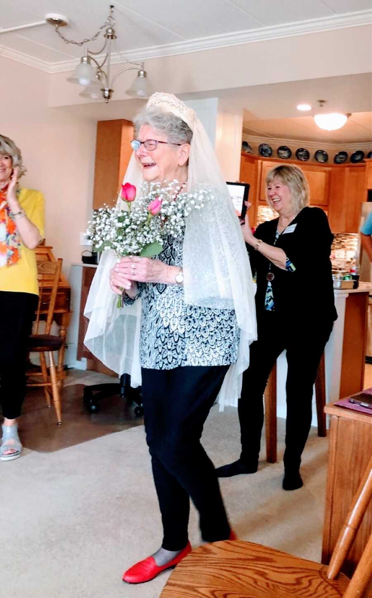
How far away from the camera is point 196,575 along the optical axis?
102 centimetres

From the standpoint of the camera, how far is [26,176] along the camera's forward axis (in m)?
4.60

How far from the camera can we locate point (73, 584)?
5.66 feet

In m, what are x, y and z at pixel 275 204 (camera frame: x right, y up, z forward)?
(0.42, 0.45, 2.64)

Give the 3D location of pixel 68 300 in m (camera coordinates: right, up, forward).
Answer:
(-0.92, -0.01, 4.37)

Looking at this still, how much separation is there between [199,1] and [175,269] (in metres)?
2.35

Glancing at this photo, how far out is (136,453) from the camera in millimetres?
2875

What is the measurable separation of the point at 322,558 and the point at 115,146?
428cm

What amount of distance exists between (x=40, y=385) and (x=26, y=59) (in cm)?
262

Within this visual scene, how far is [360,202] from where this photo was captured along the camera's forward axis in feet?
22.9

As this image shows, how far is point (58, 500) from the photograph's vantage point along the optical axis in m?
2.29

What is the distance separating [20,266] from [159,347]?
4.58 feet

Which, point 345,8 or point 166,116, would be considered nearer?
point 166,116

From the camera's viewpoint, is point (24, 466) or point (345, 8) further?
point (345, 8)

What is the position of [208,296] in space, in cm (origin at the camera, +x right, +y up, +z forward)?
(6, 1, 150)

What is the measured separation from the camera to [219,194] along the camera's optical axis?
1594mm

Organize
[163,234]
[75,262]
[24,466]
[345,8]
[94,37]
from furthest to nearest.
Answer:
1. [75,262]
2. [94,37]
3. [345,8]
4. [24,466]
5. [163,234]

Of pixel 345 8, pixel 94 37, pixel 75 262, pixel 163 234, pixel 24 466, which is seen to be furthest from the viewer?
pixel 75 262

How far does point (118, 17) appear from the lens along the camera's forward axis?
11.4 feet

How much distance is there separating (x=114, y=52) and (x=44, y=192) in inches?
50.7

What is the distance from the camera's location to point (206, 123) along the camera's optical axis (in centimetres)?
409

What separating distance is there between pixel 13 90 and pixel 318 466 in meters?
3.58

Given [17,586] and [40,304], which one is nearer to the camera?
[17,586]
